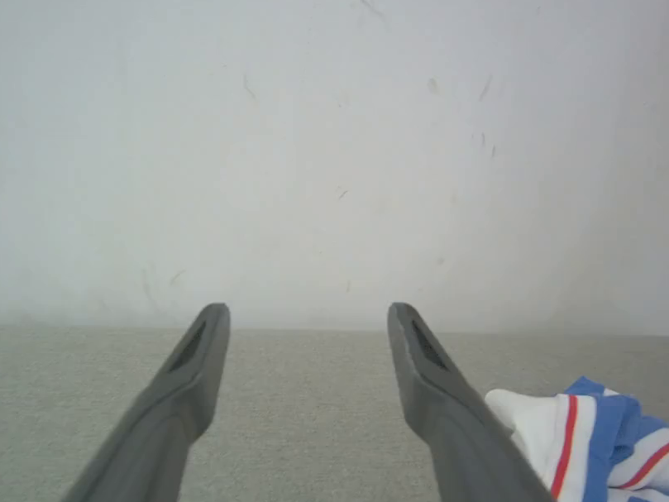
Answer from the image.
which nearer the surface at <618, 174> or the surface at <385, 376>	The surface at <385, 376>
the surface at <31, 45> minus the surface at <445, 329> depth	-9.3 inches
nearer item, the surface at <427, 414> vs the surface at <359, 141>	The surface at <427, 414>
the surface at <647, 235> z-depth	23.6 inches
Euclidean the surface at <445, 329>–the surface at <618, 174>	12.3 inches
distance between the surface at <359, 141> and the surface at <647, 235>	18.1 inches
